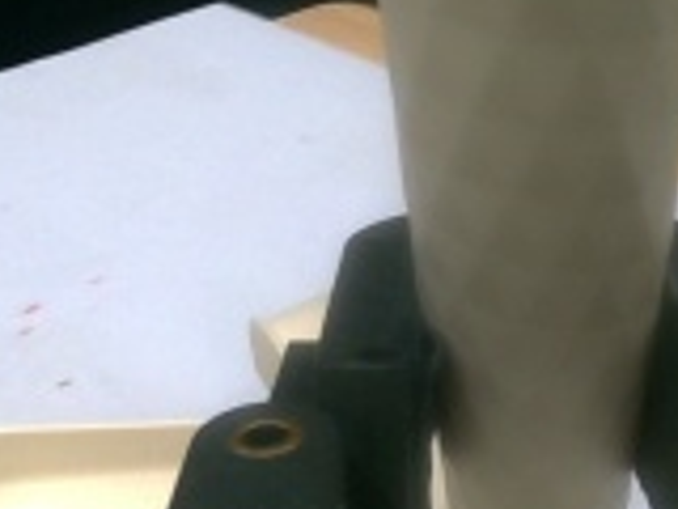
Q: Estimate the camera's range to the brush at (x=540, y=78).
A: 6.4 cm
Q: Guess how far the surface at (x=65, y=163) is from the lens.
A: 40.9 cm
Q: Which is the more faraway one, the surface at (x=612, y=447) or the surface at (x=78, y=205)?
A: the surface at (x=78, y=205)
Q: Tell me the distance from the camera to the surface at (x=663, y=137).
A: 6.9 cm
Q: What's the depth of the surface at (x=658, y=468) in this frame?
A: 8.4 cm
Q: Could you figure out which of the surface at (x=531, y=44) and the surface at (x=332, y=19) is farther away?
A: the surface at (x=332, y=19)
